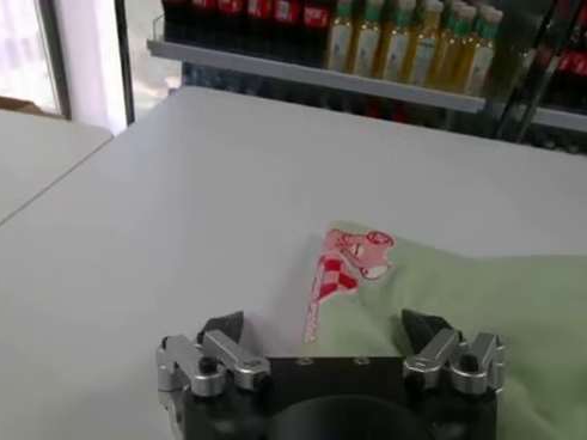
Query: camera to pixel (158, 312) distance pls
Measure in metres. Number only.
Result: 0.23
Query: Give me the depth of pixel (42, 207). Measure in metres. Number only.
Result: 0.29
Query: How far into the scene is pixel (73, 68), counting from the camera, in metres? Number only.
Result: 1.72
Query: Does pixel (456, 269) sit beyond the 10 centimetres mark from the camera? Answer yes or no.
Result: yes
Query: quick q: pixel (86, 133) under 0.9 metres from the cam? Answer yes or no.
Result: yes
